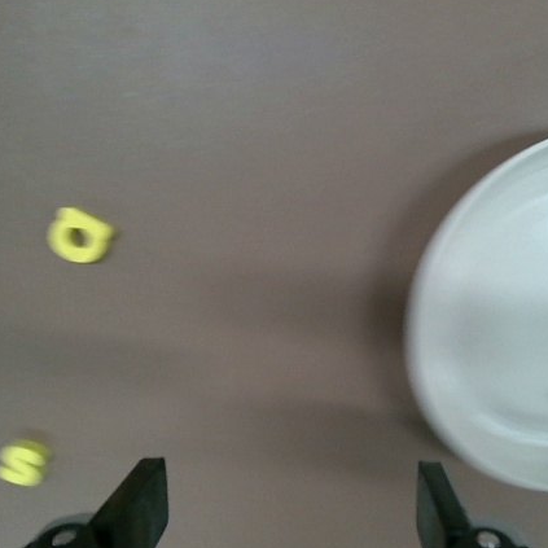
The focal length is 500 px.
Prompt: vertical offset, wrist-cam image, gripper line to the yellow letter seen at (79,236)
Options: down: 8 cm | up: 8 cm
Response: up: 8 cm

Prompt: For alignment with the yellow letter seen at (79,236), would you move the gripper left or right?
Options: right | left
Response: left

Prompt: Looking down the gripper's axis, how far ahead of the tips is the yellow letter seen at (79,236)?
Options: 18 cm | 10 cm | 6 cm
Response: 10 cm

